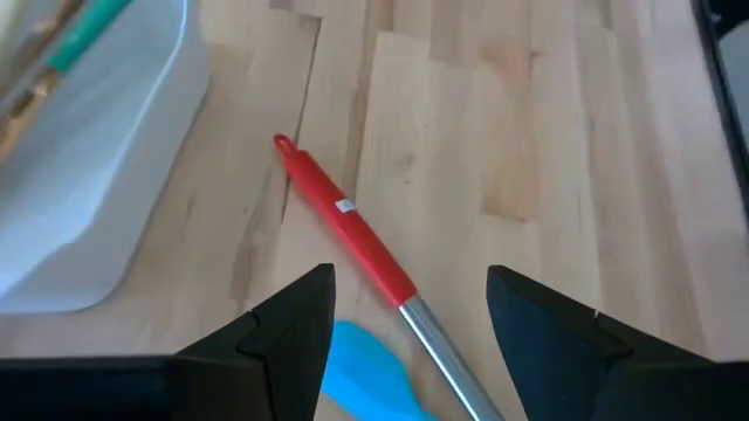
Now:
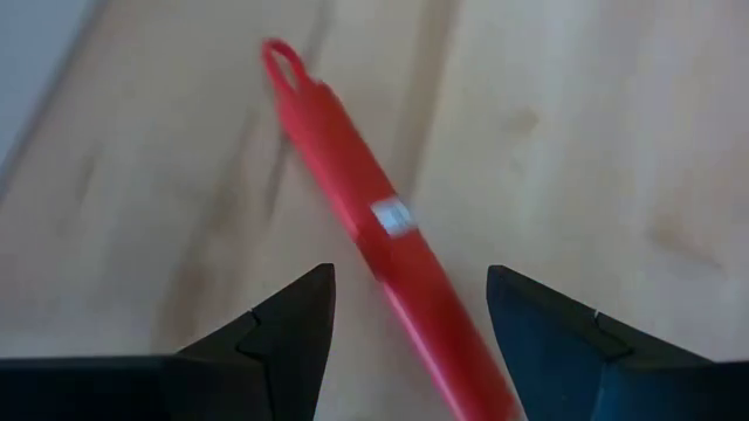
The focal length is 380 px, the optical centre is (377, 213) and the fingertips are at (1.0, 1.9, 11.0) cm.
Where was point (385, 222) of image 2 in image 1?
[342, 209]
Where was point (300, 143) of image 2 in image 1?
[296, 180]
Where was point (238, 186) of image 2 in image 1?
[264, 206]
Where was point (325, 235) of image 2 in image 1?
[315, 228]
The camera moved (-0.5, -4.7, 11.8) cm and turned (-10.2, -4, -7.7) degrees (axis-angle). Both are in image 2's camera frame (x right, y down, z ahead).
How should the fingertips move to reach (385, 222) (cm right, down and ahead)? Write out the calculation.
In image 1: (342, 209)
Lens distortion: small
Corrected for the turn = (342, 209) rotated by (10.2, 4, 7.7) degrees = (374, 138)
Disparity in y = 138 - 222 = -84 px
Pixels from centre = 138 - 213 = -75 px
Depth = (focal length * move down - pixels from centre * move ahead) / disparity = (380 * (-4.7) - (-75) * 11.8) / (-84) = (-1786 - (-885)) / (-84) = -901 / (-84) = 10.7 cm
Right of the camera = (x - centre x) * depth / focal length = (385 - 377) * 10.7 / 380 = 0.2 cm
Down from the camera = (y - centre y) * depth / focal length = (222 - 213) * 10.7 / 380 = 0.3 cm
From the fingertips = (right, down, depth) - fingertips = (0.2, 0.3, 10.7) - (1.0, 1.9, 11.0) = (-0.8, -1.6, -0.3) cm
Between the fingers? maybe
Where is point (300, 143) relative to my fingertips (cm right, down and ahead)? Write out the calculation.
In image 1: (296, 180)
Lens distortion: small
Corrected for the turn = (296, 180) rotated by (10.2, 4, 7.7) degrees = (331, 102)
Disparity in y = 102 - 143 = -41 px
Pixels from centre = 102 - 213 = -111 px
Depth = (focal length * move down - pixels from centre * move ahead) / disparity = (380 * (-4.7) - (-111) * 11.8) / (-41) = (-1786 - (-1309.8)) / (-41) = -476.2 / (-41) = 11.6 cm
Right of the camera = (x - centre x) * depth / focal length = (300 - 377) * 11.6 / 380 = -2.4 cm
Down from the camera = (y - centre y) * depth / focal length = (143 - 213) * 11.6 / 380 = -2.1 cm
From the fingertips = (right, down, depth) - fingertips = (-2.4, -2.1, 11.6) - (1.0, 1.9, 11.0) = (-3.4, -4.0, 0.6) cm
Between the fingers? no
